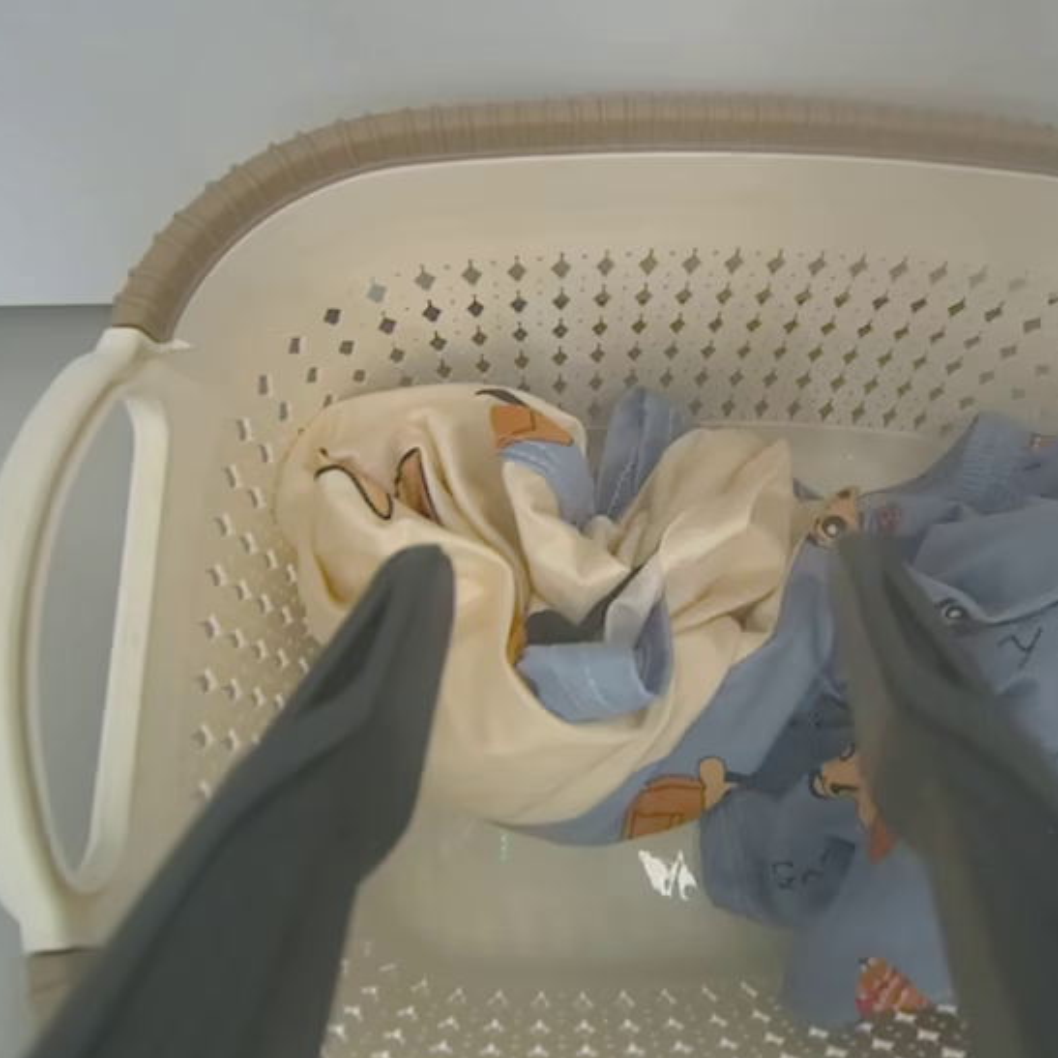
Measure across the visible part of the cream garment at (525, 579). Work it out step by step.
Real span ≈ 10.6 cm
Edges: (484, 817), (555, 409)
Span in the image = sqrt((555 - 484)^2 + (817 - 409)^2) = 414 px
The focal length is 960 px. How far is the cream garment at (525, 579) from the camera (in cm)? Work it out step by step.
Depth = focal length * real span / span in the image = 960 * 10.6 / 414 = 24.6 cm
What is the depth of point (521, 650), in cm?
21.4
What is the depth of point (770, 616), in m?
0.264
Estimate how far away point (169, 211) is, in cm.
26.2
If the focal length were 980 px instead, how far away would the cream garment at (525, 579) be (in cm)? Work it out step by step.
Depth = focal length * real span / span in the image = 980 * 10.6 / 414 = 25.1 cm
